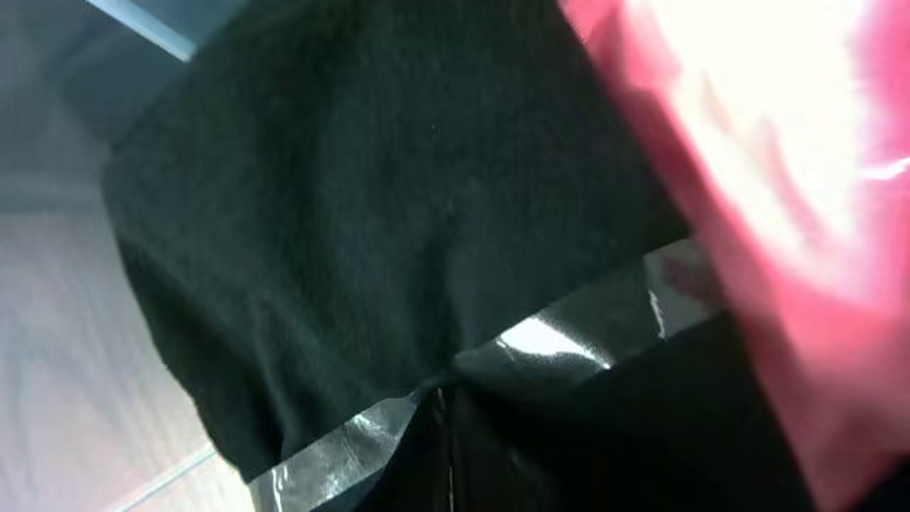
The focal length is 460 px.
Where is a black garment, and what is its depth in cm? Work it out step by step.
Pixel: (380, 182)
Opposite edges: (143, 306), (583, 54)
Size in the image = √((583 - 143)² + (306 - 54)²) = 507 px
Physical size ≈ 13.2 cm
Distance = focal length × physical size / size in the image = 460 × 13.2 / 507 = 12.0 cm
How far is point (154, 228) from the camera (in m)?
0.120
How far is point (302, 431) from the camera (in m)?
0.119
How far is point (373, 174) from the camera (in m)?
0.113
